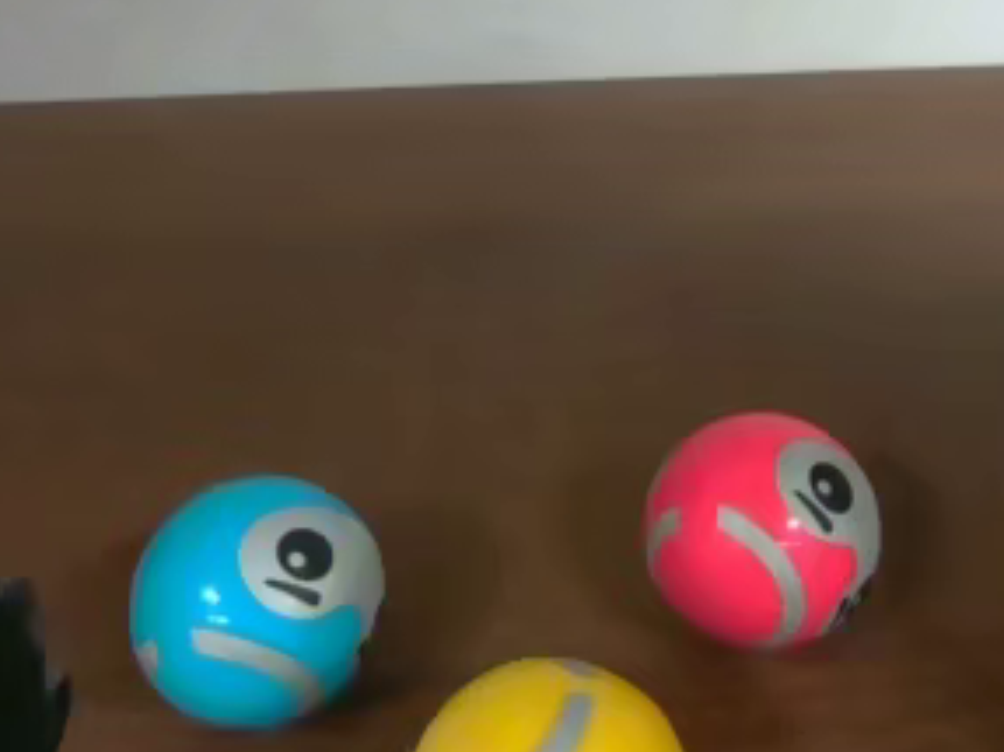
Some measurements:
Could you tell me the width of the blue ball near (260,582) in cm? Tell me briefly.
In reality, the blue ball near (260,582) is 5.3 cm wide.

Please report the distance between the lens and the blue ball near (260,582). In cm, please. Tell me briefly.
Seen from the camera, the blue ball near (260,582) lies at a depth of 25.1 cm.

